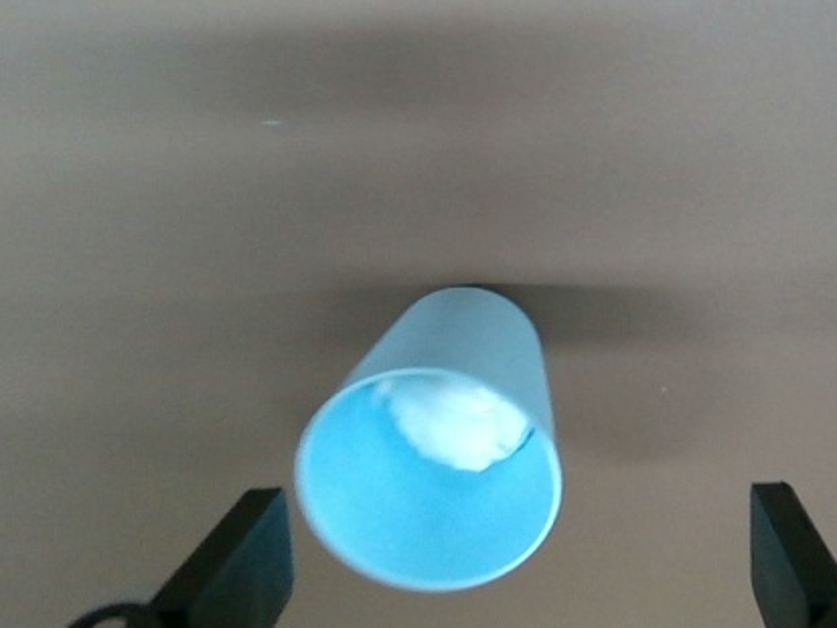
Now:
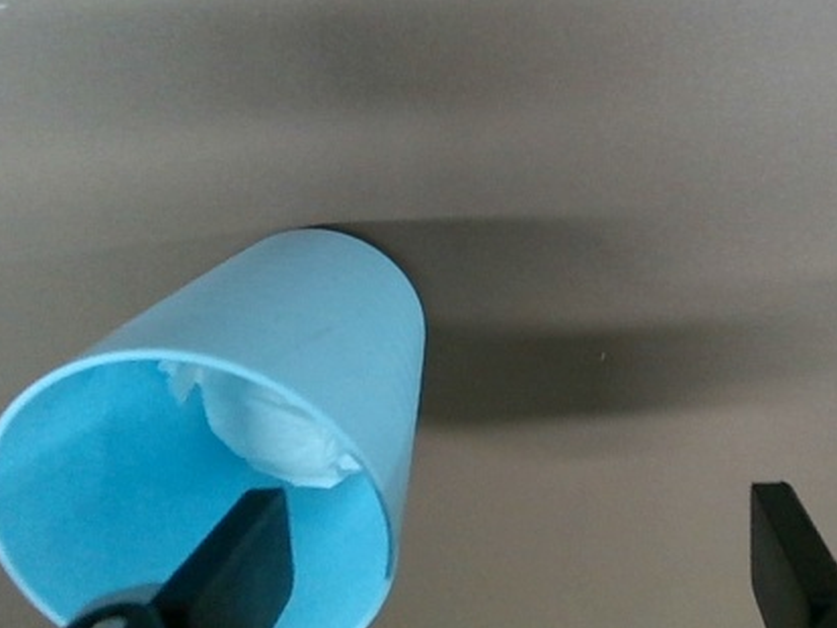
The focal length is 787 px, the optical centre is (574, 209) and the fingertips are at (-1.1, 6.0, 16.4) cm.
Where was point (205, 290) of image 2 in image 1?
[404, 332]
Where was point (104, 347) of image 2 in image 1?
[357, 377]
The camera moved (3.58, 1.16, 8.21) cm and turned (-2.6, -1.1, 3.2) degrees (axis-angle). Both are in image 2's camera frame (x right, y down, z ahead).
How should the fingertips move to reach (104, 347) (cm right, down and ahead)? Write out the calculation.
Match in image 1: (357, 377)
Lens distortion: small
With the camera's turn undone = (357, 377) rotated by (2.6, 1.1, -3.2) degrees = (384, 350)
Disparity in x = 384 - 104 = 280 px
Pixels from centre = 384 - 574 = -190 px
Depth = (focal length · move right - pixels from centre · move ahead) / disparity = (787 · 3.58 - (-190) · 8.21) / 280 = (2817.46 - (-1559.9)) / 280 = 4377.36 / 280 = 15.6 cm
Right of the camera = (x - centre x) · depth / focal length = (104 - 574) · 15.6 / 787 = -9.3 cm
Down from the camera = (y - centre y) · depth / focal length = (347 - 209) · 15.6 / 787 = 2.7 cm
Offset = (right, down, depth) - fingertips = (-9.3, 2.7, 15.6) - (-1.1, 6.0, 16.4) = (-8.2, -3.3, -0.8) cm
Would closing now pinch that exact spot? no
